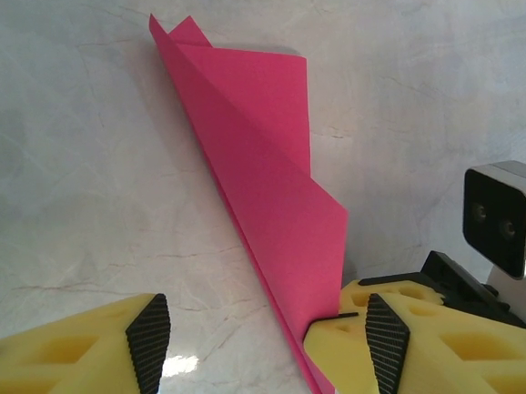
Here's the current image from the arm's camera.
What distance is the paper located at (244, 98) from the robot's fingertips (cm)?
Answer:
8.9
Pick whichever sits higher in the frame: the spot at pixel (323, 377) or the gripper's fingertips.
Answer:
the gripper's fingertips
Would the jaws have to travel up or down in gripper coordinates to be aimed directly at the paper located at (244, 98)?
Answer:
up
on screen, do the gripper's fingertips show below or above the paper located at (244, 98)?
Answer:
below
